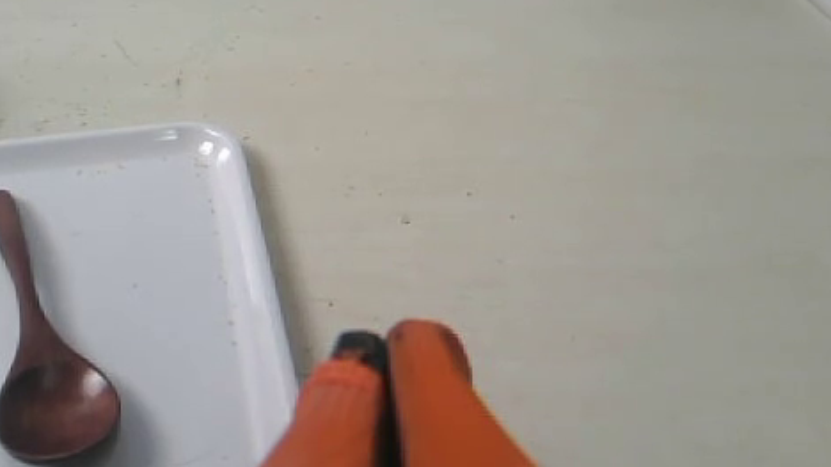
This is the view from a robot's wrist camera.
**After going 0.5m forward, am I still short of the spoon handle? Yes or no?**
no

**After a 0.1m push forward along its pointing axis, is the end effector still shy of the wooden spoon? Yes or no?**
yes

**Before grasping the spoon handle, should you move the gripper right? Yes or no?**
no

